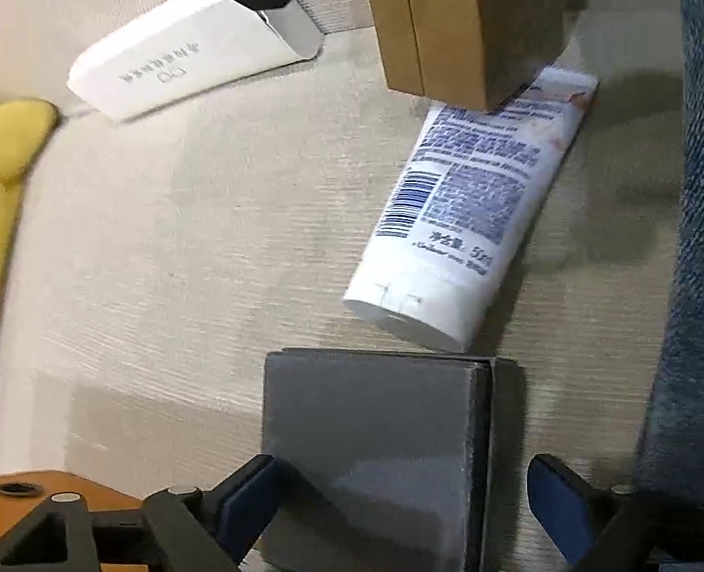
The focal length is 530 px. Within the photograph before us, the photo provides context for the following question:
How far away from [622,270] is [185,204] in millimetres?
174

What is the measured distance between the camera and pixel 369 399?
0.127 m

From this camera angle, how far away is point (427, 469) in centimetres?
11.6

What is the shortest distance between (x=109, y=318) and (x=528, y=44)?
0.678 ft

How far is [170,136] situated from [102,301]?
0.085m

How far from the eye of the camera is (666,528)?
7.2 centimetres

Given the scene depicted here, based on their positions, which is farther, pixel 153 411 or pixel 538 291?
pixel 153 411

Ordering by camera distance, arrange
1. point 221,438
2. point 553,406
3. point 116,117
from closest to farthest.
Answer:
1. point 553,406
2. point 221,438
3. point 116,117

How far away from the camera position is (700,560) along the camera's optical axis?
66 mm

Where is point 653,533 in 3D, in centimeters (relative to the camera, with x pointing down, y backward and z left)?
(4.1, -7.1, -5.0)

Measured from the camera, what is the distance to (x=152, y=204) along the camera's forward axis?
0.767 ft

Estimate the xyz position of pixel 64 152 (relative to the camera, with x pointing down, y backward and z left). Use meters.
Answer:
(-0.088, -0.295, 0.183)

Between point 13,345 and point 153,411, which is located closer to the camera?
point 153,411

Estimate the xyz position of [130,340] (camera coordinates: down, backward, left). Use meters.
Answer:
(0.022, -0.222, 0.099)

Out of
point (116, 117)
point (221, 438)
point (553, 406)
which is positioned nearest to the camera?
point (553, 406)

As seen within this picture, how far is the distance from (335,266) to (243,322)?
0.042 meters

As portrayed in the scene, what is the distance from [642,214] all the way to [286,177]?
125 millimetres

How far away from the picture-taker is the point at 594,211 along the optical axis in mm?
138

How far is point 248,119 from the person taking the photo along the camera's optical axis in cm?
21.4

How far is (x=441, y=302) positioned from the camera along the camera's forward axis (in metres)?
0.132

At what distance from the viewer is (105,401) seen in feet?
0.734

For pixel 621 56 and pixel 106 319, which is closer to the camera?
pixel 621 56

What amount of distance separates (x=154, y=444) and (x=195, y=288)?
0.066 m
